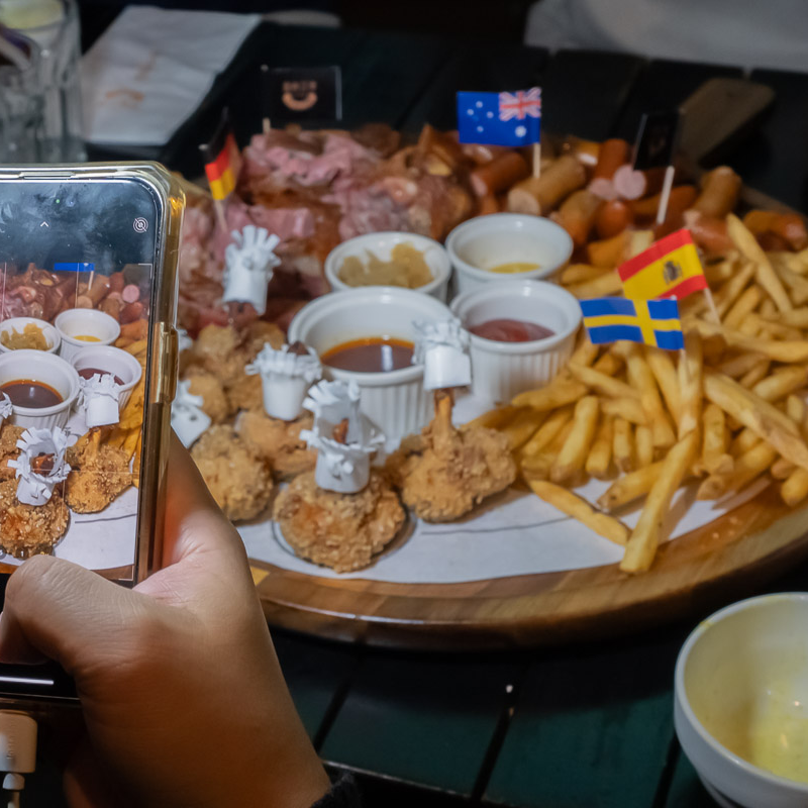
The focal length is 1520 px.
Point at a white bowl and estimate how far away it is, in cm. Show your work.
Pixel: (375, 321)
Opposite edges: (339, 292), (421, 426)
Span in the image = sqrt((421 - 339)^2 + (426 - 292)^2) = 157 px
True span ≈ 7.4 cm
Distance from the camera = focal length * true span / span in the image = 1520 * 7.4 / 157 = 71.6 cm
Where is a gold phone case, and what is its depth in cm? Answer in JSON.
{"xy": [153, 409], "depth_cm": 44.3}
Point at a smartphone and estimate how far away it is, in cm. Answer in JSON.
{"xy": [36, 411], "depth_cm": 44.1}
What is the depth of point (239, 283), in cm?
69.2
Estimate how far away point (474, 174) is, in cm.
80.0
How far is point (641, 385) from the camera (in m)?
0.647
